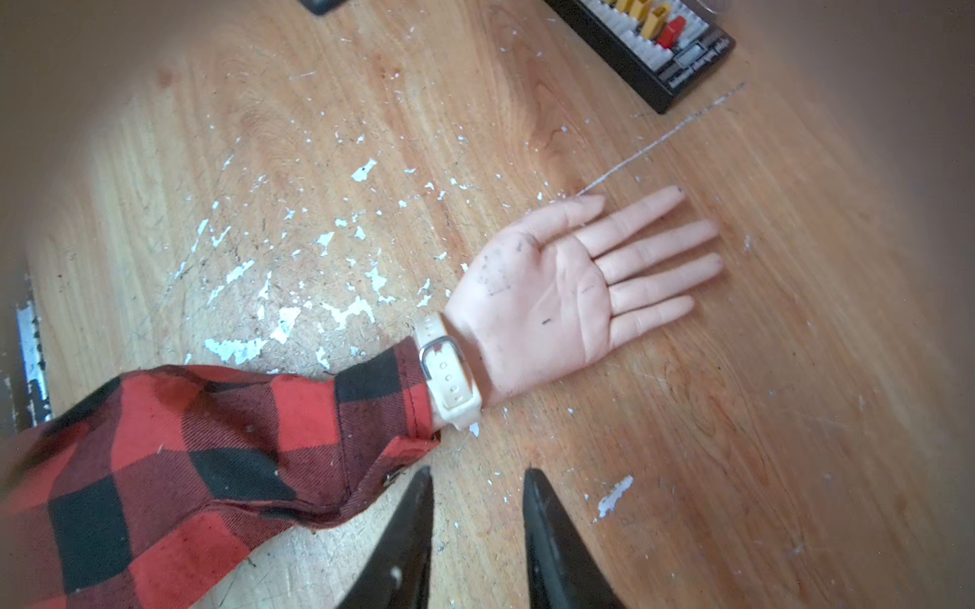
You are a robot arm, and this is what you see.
Input: What's the minimum gripper opening that fits around the cream strap @ x=455, y=394? (in cm)
Output: That'd be about 2.0 cm.
Input: what's the real distance the red sleeve @ x=191, y=460 to the cream strap @ x=455, y=394
(in cm)
Output: Looks like 11.4 cm.
Input: So how far away from us is the cream strap @ x=455, y=394 in this picture? (in cm)
Output: 15.8 cm from the camera.
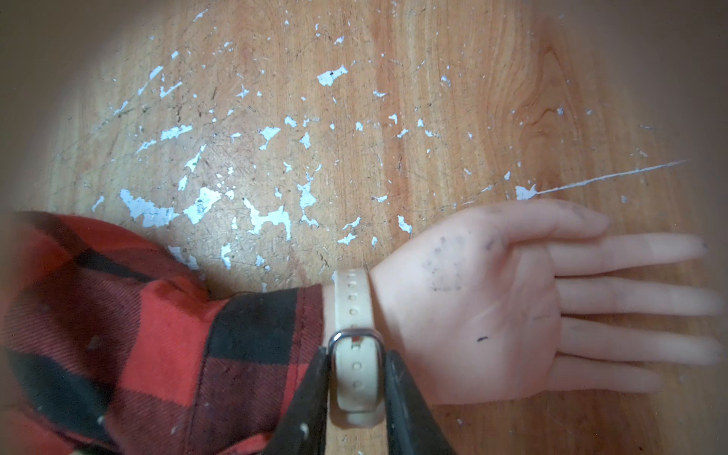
Input: what's the real distance the cream strap @ x=355, y=343 to the red sleeve @ x=145, y=368
(in cm)
Output: Looks like 7.4 cm.
Input: So how far away from us is the red sleeve @ x=145, y=368 in this picture? (in cm)
Output: 8.9 cm from the camera.
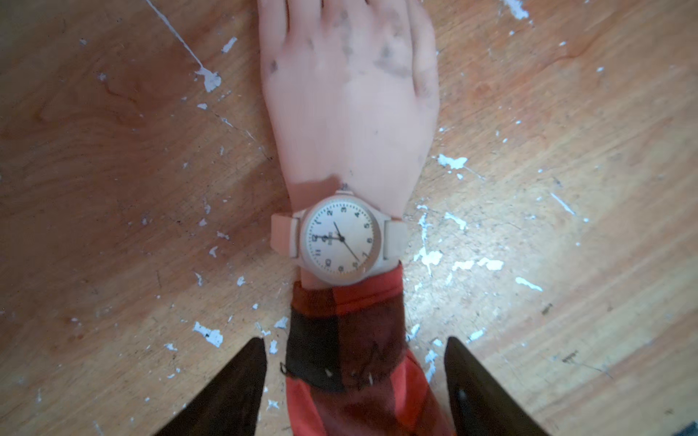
Input: what's the real distance the strap @ x=396, y=227 to the watch @ x=340, y=238
(in cm)
Output: Looks like 2.5 cm.
Input: So how far away from us is the watch @ x=340, y=238 in this picture? (in cm)
Output: 9.7 cm from the camera.
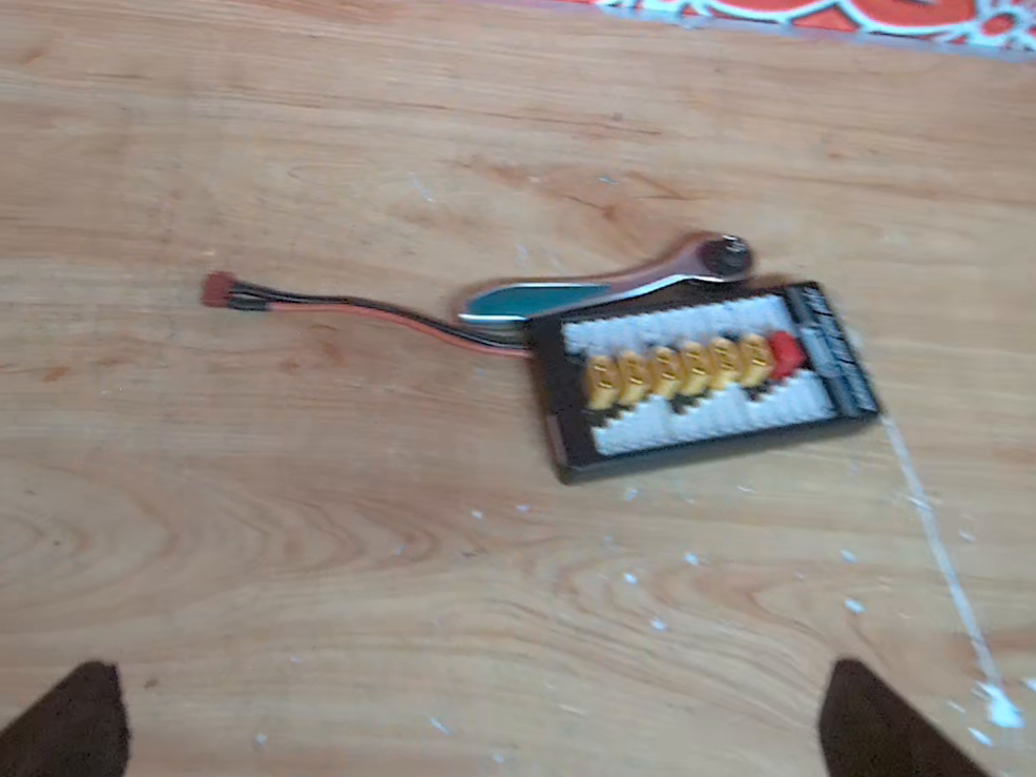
Input: So how far away from us is the connector board @ x=676, y=383 in this picture? (in cm)
Output: 29.5 cm from the camera.
